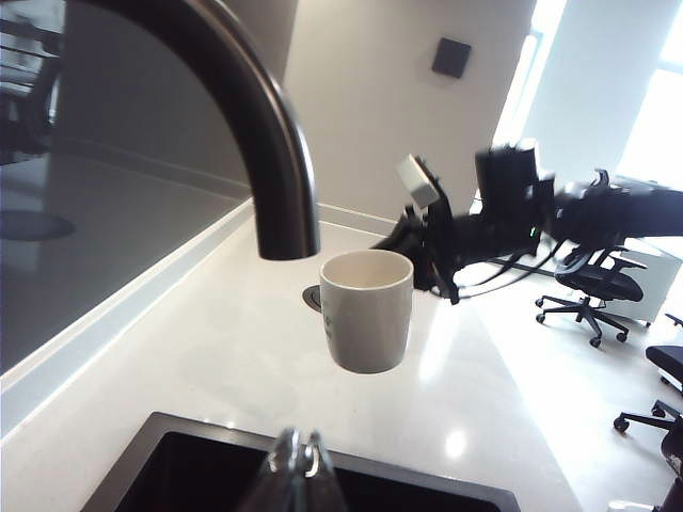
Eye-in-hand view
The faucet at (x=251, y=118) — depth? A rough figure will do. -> The faucet at (x=251, y=118) is at a depth of 16 cm.
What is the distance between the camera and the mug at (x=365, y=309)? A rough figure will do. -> From the lens, the mug at (x=365, y=309) is about 41 cm away.
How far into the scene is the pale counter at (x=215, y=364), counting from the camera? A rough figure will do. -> From where the picture was taken, the pale counter at (x=215, y=364) is about 64 cm away.
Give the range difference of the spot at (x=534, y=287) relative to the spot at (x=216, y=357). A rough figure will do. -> With the spot at (x=216, y=357) set to zero depth, the spot at (x=534, y=287) sits at 341 cm.
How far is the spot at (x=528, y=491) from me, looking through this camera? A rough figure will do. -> Looking through the camera, the spot at (x=528, y=491) is about 54 cm away.
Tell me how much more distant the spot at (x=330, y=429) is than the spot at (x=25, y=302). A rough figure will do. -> Relative to the spot at (x=25, y=302), the spot at (x=330, y=429) is further back by 10 cm.
